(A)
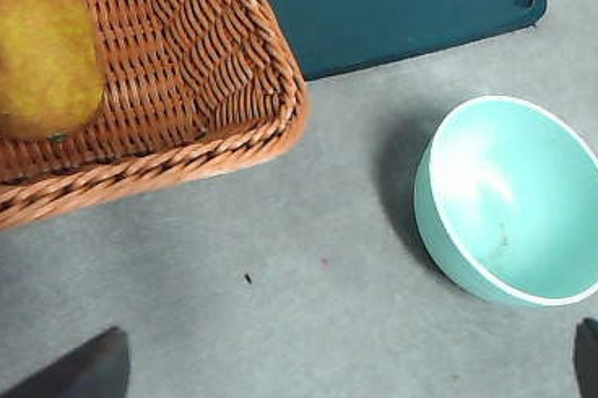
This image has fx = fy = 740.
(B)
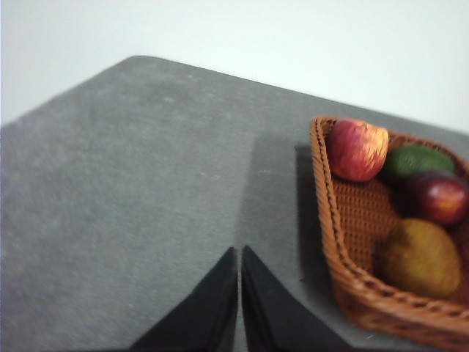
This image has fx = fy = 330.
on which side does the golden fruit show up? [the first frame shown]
left

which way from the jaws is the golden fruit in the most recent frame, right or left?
right

